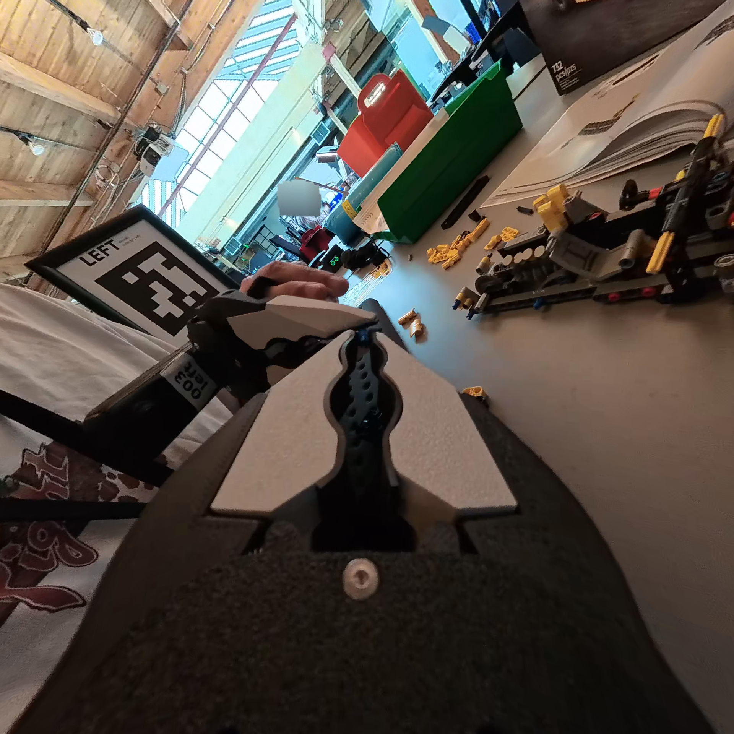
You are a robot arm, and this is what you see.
More than 0.1 metres between the camera and the spot at (494, 431)? Answer yes or no.
no

From the camera, how far is the small blue pin @ (362, 336)?
0.141 metres

Estimate how far from the lens the partly built dark chassis @ (595, 258) is.
0.195 metres

How do the spot at (633, 313) and the open booklet @ (635, 131) compare, which is closer to the camera?
the spot at (633, 313)

